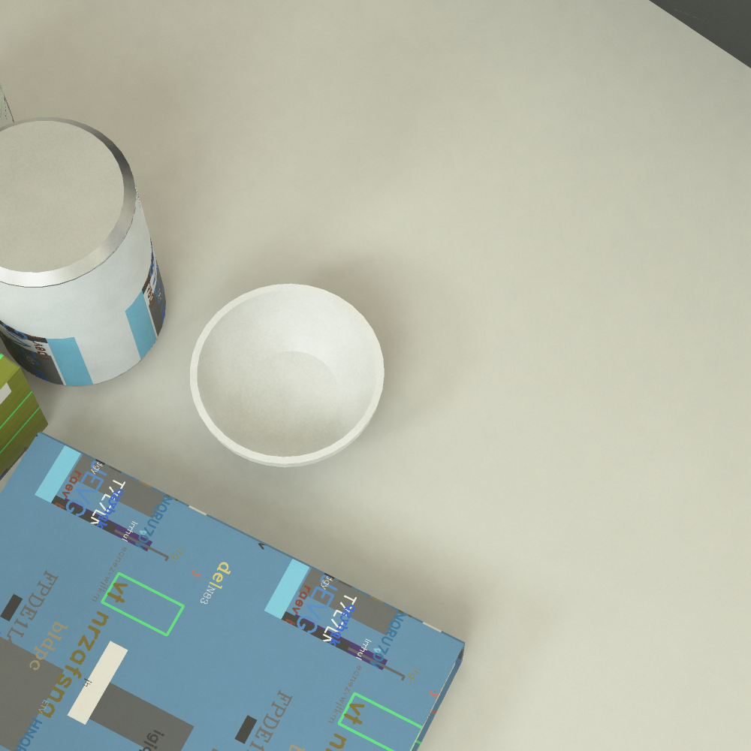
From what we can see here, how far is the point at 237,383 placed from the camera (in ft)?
2.58

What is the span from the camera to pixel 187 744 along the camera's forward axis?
70.2cm

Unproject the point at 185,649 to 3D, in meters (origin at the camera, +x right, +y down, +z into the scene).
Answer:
(-0.075, 0.108, 0.716)

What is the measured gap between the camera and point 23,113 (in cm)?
84.5

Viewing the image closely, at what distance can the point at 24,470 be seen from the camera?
0.74 metres

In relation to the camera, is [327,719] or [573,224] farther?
[573,224]

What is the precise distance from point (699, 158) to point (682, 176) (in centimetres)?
1.3

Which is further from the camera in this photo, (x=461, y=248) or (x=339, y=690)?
(x=461, y=248)

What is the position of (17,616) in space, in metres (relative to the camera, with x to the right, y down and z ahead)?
(-0.141, 0.095, 0.722)

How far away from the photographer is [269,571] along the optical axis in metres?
0.73

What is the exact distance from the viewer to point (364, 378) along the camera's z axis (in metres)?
0.78

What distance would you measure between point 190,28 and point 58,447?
228 millimetres

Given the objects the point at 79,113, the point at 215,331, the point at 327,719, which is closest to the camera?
the point at 327,719

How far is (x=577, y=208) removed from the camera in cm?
82.4

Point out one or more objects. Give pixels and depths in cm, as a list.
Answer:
- can (73, 255): 69.5 cm

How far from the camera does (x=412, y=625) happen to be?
0.72 metres

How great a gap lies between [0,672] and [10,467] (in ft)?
0.33

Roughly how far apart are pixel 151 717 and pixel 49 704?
40 millimetres
